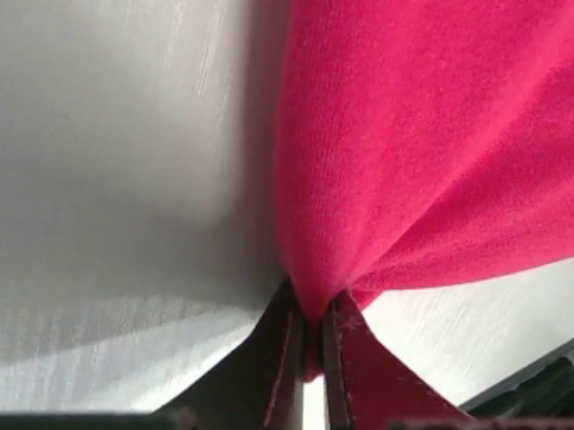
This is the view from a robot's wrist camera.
depth at the spot at pixel <417, 151> ... 0.131 m
true distance the spot at pixel <380, 68> to the spot at pixel <495, 188> ... 0.063 m
distance camera to the spot at pixel <380, 68> ... 0.110 m
camera depth of the spot at pixel <95, 427> ... 0.033 m
